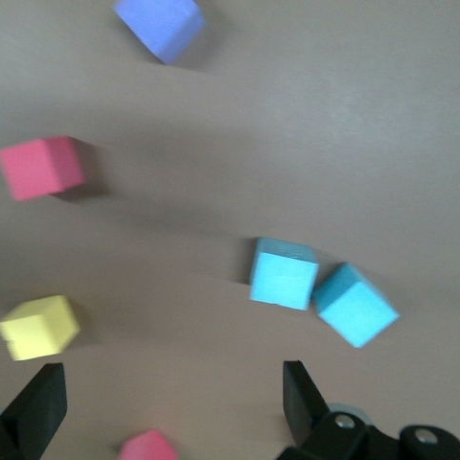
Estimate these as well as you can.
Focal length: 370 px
> If a robot used the teal block at pixel (352, 306)'s position as its estimate of where the pink block at pixel (38, 167) is, which way would that estimate be off in the image, left or right?
Right
> Seen from in front of a backlit sign showing this photo, does the teal block at pixel (352, 306) appear to the right or left of the pink block at pixel (38, 167)?
Right
> If every pixel's x were replaced by width minus x, which side would the yellow cube at pixel (38, 330) land on, left or right?
Right
> Sweeping your gaze down the frame from its upper edge, which would you notice first, the pink block at pixel (38, 167) or the yellow cube at pixel (38, 330)?
The pink block
